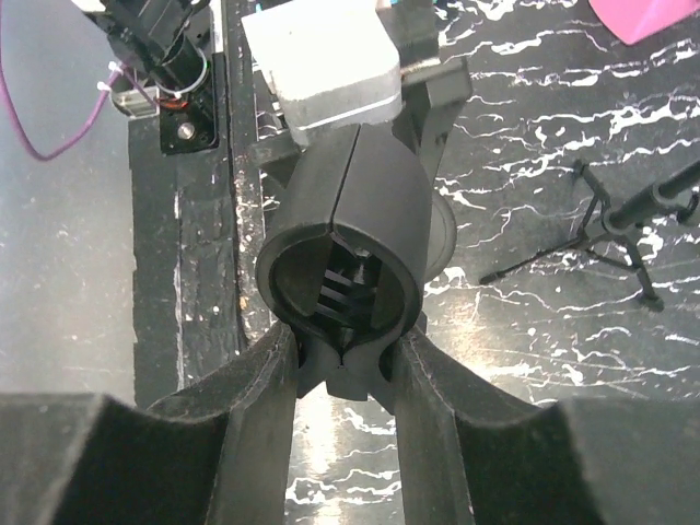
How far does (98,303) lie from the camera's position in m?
0.48

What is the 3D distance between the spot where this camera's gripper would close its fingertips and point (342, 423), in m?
0.30

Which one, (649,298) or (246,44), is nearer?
(649,298)

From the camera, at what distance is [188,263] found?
0.48 meters

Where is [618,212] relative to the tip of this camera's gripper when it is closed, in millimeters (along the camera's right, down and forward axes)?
(199, -60, 163)

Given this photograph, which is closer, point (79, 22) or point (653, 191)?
point (653, 191)

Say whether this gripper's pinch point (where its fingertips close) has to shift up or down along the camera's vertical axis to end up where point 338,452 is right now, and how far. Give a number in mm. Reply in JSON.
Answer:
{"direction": "down", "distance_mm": 160}

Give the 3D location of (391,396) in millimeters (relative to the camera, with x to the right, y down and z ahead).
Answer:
(14, 45, 149)

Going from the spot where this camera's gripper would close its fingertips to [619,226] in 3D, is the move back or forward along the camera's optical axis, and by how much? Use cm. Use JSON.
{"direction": "forward", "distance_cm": 17.0}

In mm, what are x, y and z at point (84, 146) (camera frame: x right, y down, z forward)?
(-328, -149, 524)

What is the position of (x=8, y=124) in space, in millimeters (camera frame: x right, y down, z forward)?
(-442, -184, 548)

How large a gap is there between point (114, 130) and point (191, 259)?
201 mm

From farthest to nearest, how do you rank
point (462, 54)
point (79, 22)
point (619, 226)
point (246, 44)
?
point (79, 22)
point (246, 44)
point (462, 54)
point (619, 226)

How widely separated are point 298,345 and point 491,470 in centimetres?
9.2

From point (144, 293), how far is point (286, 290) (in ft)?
1.33

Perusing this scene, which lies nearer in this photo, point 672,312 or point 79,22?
point 672,312

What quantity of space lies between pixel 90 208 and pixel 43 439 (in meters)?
0.56

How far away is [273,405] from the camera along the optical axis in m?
0.09

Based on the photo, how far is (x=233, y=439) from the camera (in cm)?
6.3

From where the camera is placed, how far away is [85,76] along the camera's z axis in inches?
21.42

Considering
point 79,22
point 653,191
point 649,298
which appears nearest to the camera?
point 653,191

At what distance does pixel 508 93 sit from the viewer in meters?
0.46

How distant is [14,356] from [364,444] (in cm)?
40.8

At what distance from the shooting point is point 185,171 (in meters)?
0.50

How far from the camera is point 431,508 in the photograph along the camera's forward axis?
3.04 inches

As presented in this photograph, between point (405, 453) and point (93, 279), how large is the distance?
48.7 cm

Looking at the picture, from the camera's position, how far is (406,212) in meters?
0.11
